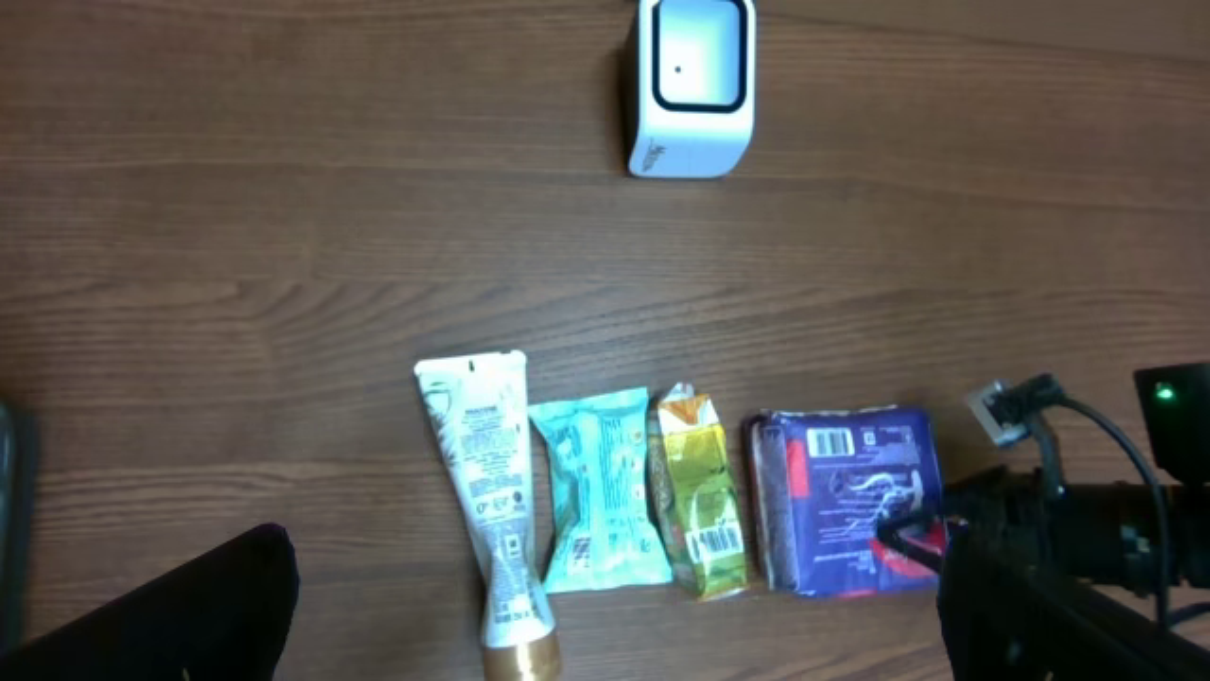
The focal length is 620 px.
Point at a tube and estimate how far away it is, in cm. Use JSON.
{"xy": [473, 386], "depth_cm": 41.4}
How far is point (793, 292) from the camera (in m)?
0.51
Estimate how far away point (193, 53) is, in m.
0.45
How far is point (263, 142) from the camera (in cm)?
44.2
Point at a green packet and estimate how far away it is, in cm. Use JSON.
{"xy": [687, 437], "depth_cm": 42.0}
